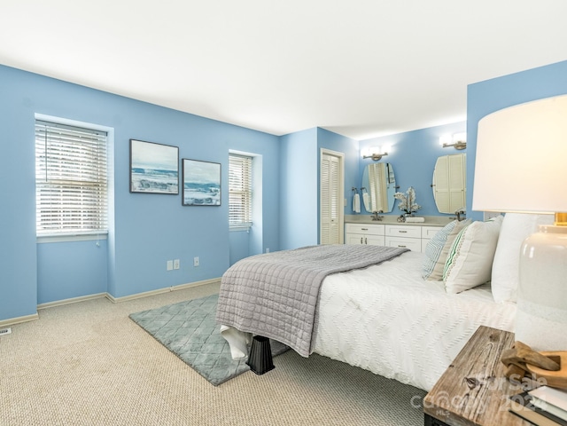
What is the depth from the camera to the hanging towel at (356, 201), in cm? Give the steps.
Edges: (356, 192), (356, 212)
True span parallel to the image plane ~ 37.8 cm
Span in the image = 212 - 192 = 20 px
Focal length ~ 300 px
Distance = focal length * true span / span in the image = 300 * 37.8 / 20 = 567.0 cm
